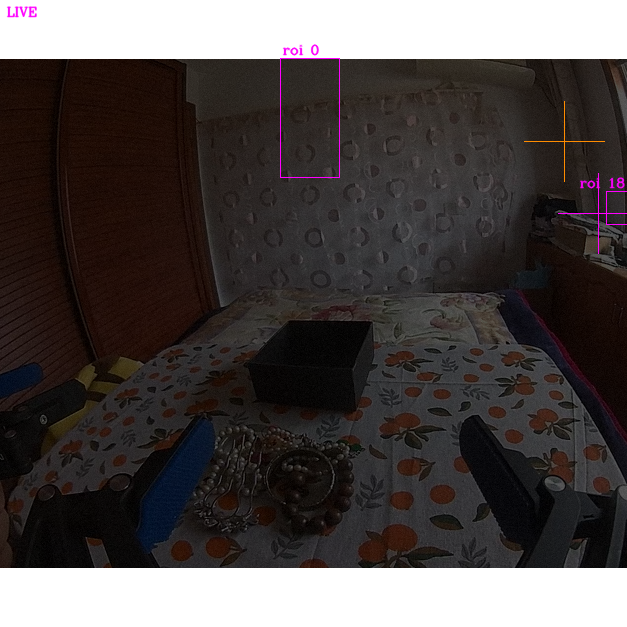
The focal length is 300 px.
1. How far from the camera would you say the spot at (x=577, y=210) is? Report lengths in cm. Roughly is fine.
about 140 cm
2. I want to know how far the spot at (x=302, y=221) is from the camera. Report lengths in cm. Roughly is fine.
about 223 cm
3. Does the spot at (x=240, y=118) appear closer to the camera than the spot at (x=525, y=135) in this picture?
no
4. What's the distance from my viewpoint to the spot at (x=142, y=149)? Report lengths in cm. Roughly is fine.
about 100 cm
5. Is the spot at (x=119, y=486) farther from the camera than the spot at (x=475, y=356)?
no
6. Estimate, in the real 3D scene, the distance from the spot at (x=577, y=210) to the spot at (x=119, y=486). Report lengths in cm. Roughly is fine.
about 242 cm
